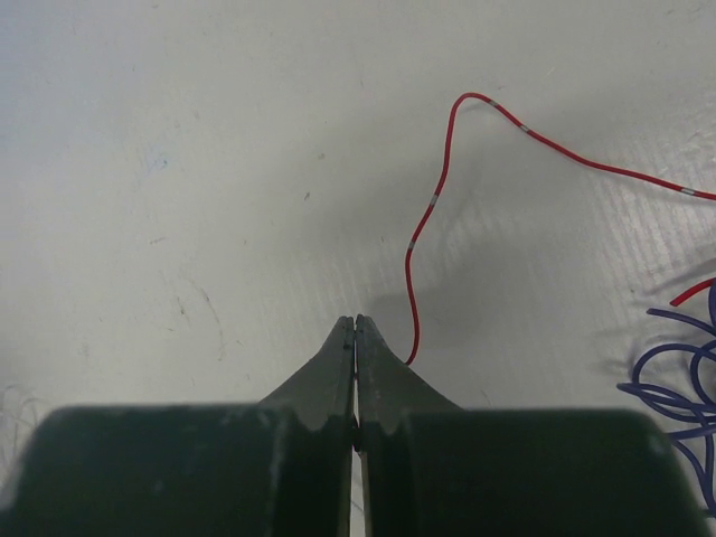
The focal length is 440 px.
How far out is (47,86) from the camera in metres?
0.229

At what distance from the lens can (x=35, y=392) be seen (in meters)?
0.259

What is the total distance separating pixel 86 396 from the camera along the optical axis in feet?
0.791

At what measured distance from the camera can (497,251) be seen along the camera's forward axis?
0.489ft

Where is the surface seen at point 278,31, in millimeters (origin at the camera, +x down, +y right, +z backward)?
(-97, -33, -173)

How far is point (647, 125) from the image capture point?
5.06 inches

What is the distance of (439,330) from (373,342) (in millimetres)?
50

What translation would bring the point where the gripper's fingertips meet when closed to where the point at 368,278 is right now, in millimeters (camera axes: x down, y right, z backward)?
(-16, 5, -19)

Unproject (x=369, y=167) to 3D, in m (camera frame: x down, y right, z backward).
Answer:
(-0.040, 0.004, -0.164)

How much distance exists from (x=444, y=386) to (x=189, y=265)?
0.127m

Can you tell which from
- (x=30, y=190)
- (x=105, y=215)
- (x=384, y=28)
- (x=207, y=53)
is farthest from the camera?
(x=30, y=190)

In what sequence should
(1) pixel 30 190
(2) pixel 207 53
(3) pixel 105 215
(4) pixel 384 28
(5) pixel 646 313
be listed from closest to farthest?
1. (5) pixel 646 313
2. (4) pixel 384 28
3. (2) pixel 207 53
4. (3) pixel 105 215
5. (1) pixel 30 190

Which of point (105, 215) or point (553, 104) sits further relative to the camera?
point (105, 215)

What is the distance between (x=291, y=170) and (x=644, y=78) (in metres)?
0.123

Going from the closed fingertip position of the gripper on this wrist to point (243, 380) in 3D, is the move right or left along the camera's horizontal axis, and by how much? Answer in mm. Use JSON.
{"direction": "left", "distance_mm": 51}

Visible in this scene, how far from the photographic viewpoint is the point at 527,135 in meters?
0.142

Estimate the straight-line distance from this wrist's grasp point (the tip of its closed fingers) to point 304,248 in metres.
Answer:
0.045

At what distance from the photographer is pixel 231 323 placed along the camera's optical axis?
197mm

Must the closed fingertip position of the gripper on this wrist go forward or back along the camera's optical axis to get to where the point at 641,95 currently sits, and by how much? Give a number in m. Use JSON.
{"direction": "back", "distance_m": 0.021}

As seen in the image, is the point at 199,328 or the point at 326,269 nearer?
the point at 326,269

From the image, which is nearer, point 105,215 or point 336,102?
point 336,102

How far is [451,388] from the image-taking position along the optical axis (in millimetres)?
161

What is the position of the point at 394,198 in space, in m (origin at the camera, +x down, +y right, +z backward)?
(-0.028, 0.013, -0.161)

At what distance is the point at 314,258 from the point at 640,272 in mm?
113

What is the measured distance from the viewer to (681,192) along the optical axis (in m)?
0.127

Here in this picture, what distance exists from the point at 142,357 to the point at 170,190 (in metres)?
0.086

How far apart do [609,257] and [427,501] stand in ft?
0.431
